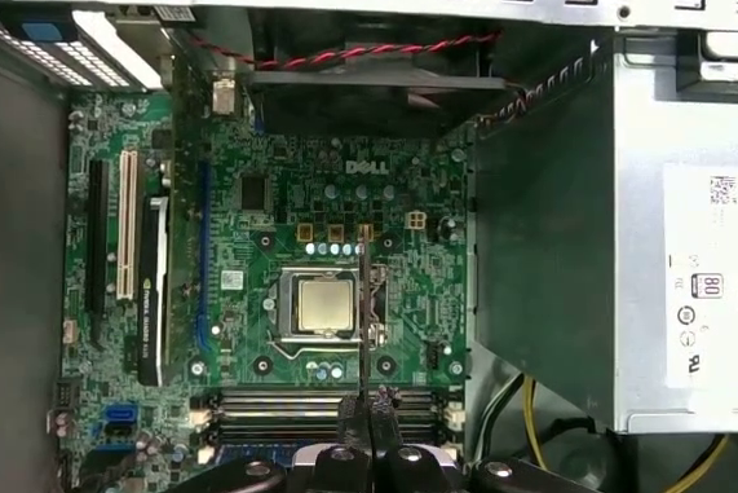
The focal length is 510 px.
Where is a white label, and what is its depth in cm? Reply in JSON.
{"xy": [705, 198], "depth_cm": 18.2}
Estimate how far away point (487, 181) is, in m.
0.31
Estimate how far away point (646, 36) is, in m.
0.18
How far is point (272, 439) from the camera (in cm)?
30.5
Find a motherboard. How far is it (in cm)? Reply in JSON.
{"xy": [220, 233], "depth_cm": 31.2}
